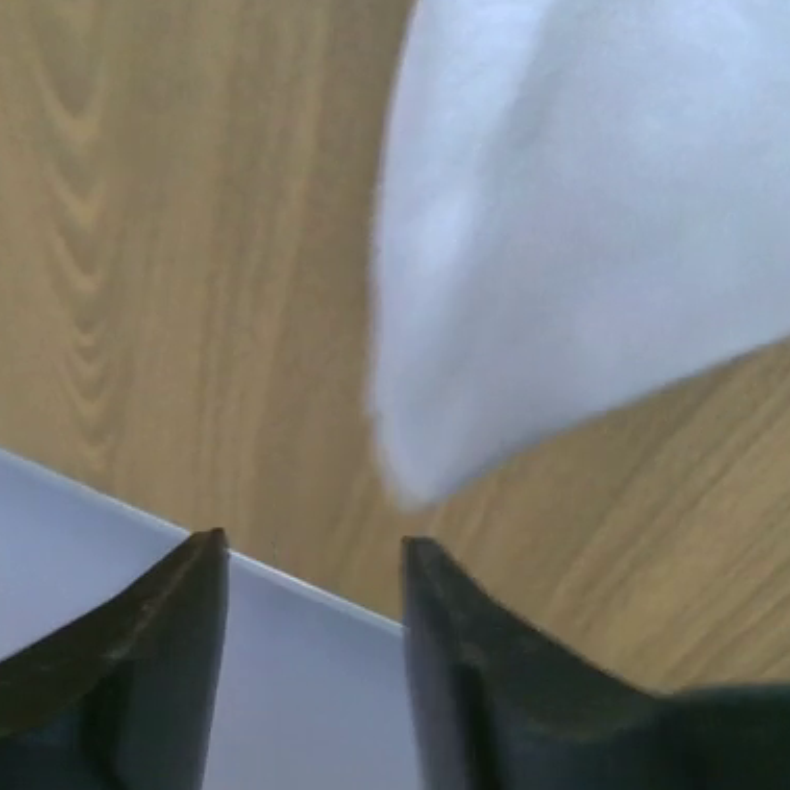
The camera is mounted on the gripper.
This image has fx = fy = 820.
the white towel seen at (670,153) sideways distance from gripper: 2.6 inches right
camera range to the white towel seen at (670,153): 5.8 inches
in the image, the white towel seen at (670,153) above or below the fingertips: above
